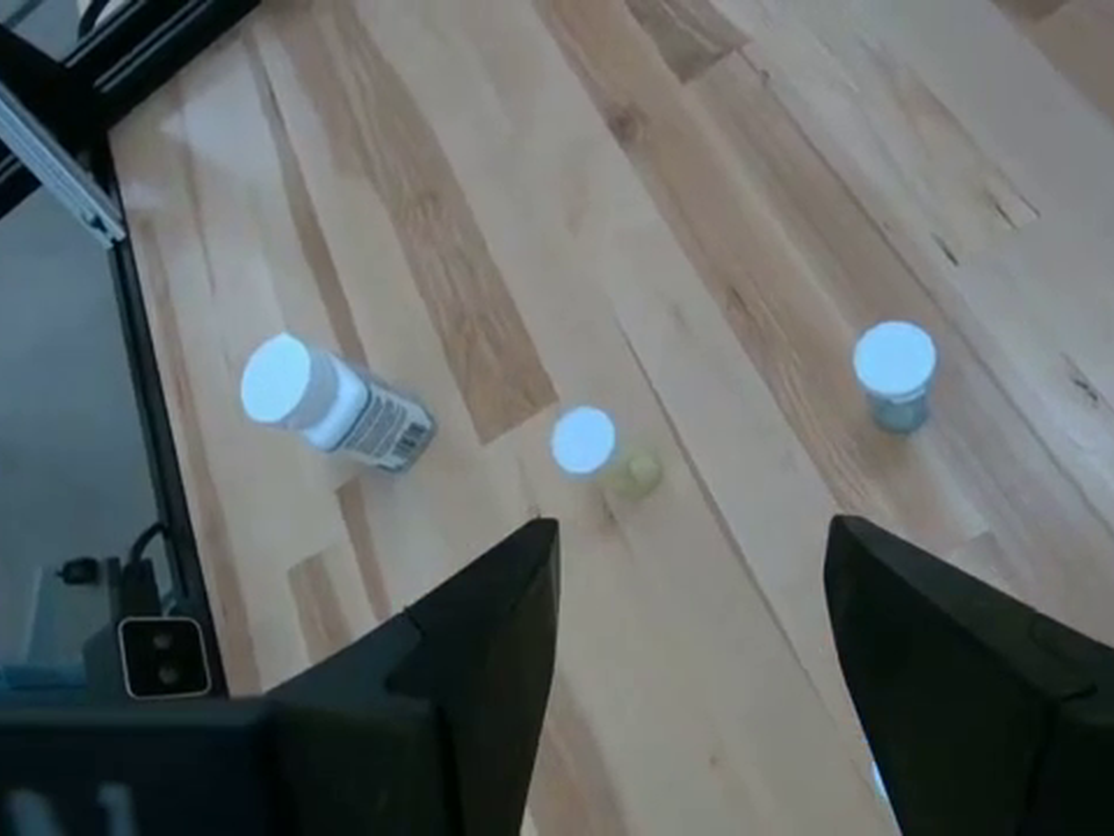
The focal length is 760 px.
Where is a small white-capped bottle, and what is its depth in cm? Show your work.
Location: (307, 393)
Edges: (246, 366), (424, 445)
Span in pixels = √((424 − 246)² + (445 − 366)²) = 195 px
Physical span ≈ 9.0 cm
Depth = focal length × physical span / span in pixels = 760 × 9.0 / 195 = 35.1 cm
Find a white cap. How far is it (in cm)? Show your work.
Location: (890, 356)
Edges: (852, 359), (936, 359)
Span in pixels = 936 − 852 = 84 px
Physical span ≈ 2.7 cm
Depth = focal length × physical span / span in pixels = 760 × 2.7 / 84 = 24.4 cm
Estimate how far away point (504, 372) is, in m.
0.386
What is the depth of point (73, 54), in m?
0.570
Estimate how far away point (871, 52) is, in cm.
35.7
